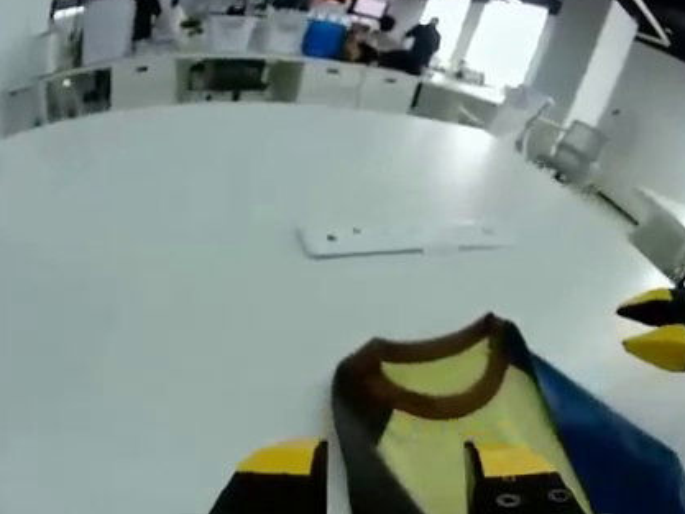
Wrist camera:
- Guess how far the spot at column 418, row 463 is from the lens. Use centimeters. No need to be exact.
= 18
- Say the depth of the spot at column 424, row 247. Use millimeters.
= 387
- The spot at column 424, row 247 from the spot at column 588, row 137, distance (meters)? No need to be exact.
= 3.61
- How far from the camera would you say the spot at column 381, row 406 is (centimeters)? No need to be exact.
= 21
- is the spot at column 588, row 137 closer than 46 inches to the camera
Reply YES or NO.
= NO
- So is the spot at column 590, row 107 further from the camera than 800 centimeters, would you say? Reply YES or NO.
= NO
